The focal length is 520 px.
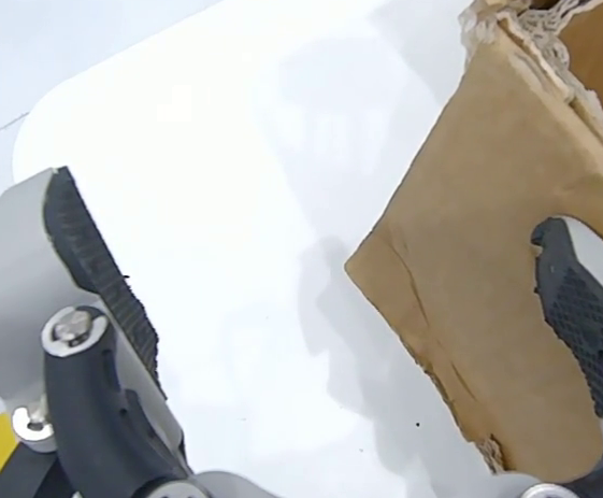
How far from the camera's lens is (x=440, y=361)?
8.61 inches

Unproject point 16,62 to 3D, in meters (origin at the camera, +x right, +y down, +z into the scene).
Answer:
(-0.671, -0.435, 1.221)

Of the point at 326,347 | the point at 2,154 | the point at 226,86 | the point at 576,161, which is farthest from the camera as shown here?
the point at 2,154

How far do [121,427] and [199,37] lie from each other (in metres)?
0.285

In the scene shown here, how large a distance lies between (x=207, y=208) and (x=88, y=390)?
0.212 meters

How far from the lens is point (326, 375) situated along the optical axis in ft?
0.846

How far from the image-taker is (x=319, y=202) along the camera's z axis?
278 millimetres

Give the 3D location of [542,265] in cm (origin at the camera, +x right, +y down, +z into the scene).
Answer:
(5.3, 0.4, 11.0)

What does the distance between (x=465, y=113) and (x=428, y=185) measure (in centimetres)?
3.6

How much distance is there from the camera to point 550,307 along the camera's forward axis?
11.0cm

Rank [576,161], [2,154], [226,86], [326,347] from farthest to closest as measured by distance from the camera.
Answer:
[2,154]
[226,86]
[326,347]
[576,161]

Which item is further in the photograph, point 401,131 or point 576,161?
point 401,131

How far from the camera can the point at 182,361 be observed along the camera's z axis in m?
0.276

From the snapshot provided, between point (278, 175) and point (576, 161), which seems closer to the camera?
point (576, 161)

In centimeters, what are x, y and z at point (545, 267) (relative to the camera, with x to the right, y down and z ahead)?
(5.3, 0.4, 10.8)

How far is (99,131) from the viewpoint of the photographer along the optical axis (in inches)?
12.51

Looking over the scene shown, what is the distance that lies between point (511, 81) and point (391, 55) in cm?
19.1

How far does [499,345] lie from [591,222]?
0.072 m

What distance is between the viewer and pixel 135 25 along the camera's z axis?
1.163 metres

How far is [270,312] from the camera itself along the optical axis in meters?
0.271

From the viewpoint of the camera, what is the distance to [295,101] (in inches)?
11.57

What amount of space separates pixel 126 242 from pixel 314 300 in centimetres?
11.2

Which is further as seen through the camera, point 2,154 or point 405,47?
point 2,154
